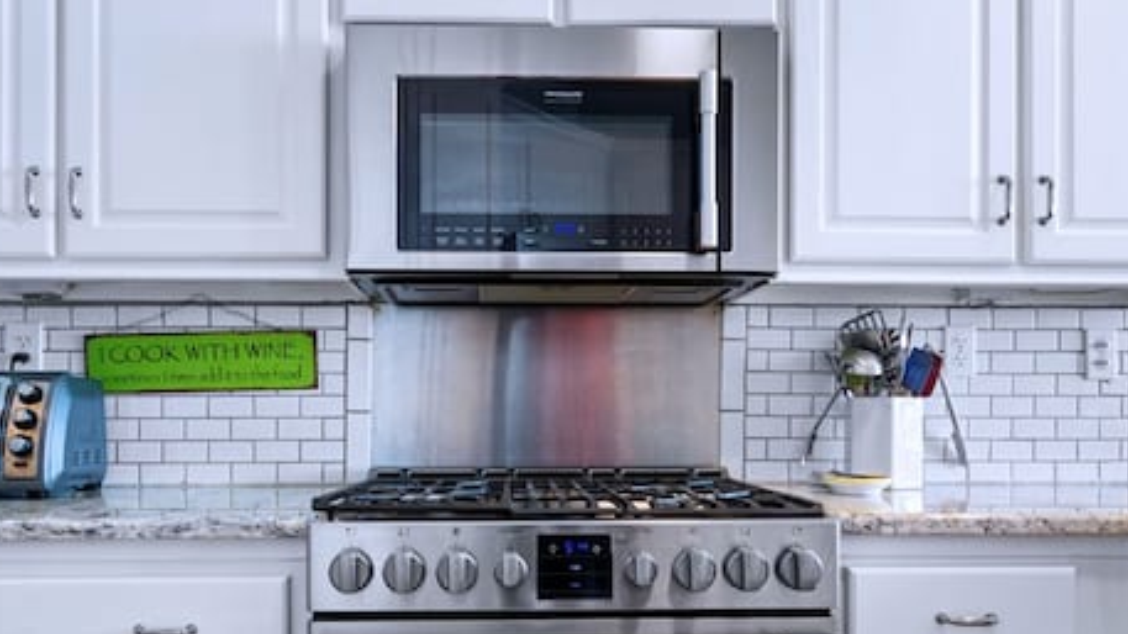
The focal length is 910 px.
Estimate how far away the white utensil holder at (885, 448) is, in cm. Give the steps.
Endpoints: (894, 395), (894, 490)
Physical size ≈ 19.7 cm
Size in the image = 490 - 395 = 95 px
Distance = focal length × physical size / size in the image = 910 × 19.7 / 95 = 188.7 cm
